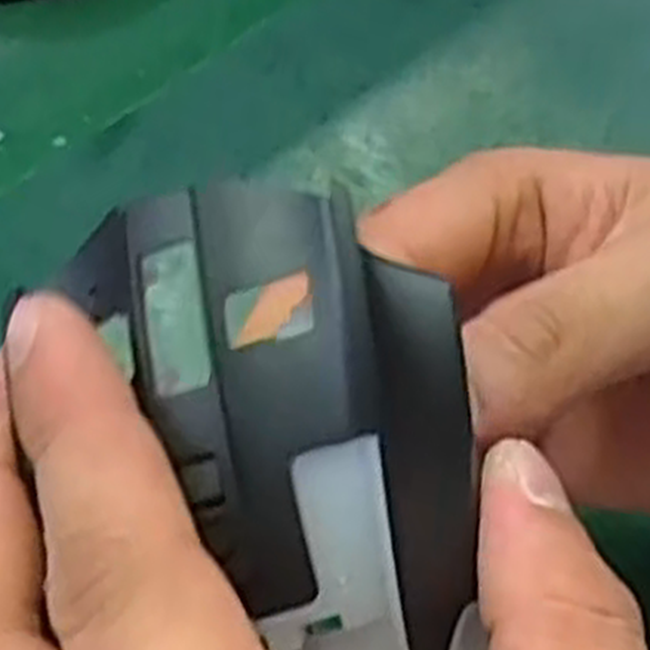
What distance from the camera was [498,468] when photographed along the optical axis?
19.1 cm

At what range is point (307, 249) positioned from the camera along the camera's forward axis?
0.599ft

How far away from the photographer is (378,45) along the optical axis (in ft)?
1.357

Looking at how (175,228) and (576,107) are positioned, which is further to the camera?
(576,107)

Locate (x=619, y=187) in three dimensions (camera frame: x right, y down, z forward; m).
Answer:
(0.060, -0.028, 0.238)

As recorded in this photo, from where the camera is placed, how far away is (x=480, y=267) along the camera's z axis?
22.8cm

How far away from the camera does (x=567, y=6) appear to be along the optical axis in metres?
0.432

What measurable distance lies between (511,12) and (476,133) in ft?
0.188

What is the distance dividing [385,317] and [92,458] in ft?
0.175

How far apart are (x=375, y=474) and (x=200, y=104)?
248mm

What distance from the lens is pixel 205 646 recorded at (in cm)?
14.7

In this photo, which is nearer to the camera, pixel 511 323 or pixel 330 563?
pixel 330 563

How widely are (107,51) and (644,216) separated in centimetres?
25.5

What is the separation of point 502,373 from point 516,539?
3.5 cm

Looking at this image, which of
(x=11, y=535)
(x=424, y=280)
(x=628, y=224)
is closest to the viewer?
(x=11, y=535)

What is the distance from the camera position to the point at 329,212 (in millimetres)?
184

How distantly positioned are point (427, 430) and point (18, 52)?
299 mm

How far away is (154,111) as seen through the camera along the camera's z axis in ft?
1.290

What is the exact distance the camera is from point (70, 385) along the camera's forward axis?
16.9 cm

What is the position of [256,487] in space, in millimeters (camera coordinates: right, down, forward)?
(-10, 24, 175)

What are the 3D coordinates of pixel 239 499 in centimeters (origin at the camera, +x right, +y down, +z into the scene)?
(-1.3, 2.5, 17.3)

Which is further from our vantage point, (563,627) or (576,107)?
(576,107)

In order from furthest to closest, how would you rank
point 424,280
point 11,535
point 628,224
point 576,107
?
point 576,107
point 628,224
point 424,280
point 11,535
